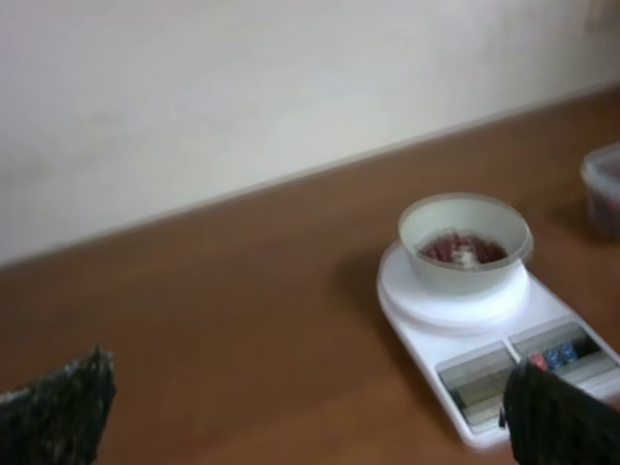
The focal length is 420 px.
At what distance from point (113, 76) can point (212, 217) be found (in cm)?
23.9

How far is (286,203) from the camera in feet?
2.181

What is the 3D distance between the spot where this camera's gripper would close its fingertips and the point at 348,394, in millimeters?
302

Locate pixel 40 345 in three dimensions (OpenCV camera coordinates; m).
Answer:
(-0.309, 0.130, 0.481)

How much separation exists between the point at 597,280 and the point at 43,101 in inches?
27.88

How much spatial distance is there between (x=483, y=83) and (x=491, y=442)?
659 millimetres

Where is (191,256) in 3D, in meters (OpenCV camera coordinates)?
(-0.163, 0.033, 0.583)

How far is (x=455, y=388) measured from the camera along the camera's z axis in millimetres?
342

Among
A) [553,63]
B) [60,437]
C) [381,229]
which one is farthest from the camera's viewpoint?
[553,63]

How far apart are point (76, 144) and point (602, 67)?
0.988 m

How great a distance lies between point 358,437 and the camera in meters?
0.341

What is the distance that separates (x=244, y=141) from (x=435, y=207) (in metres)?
0.350

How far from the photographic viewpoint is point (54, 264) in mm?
617

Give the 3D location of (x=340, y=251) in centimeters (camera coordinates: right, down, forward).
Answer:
(4.0, 2.4, 54.7)

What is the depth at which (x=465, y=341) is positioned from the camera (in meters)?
0.372

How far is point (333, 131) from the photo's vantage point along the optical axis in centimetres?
71.5

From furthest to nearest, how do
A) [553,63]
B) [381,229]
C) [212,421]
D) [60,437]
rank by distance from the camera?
[553,63], [381,229], [212,421], [60,437]

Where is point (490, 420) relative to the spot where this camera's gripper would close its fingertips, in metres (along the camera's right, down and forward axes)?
(0.139, 0.111, 0.224)

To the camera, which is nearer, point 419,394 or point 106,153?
point 419,394

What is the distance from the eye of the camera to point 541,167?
0.649 m

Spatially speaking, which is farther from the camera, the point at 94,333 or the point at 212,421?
the point at 94,333

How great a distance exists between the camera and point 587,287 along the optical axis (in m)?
0.435

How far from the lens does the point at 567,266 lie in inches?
18.24

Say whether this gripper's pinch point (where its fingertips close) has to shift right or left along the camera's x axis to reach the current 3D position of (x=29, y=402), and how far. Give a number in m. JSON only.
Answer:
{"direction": "left", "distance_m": 0.047}

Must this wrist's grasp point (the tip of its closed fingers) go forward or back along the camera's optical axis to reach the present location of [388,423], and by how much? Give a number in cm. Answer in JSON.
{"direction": "forward", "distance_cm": 25.1}

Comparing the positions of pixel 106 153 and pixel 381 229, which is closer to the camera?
pixel 381 229

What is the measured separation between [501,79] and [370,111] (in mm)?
274
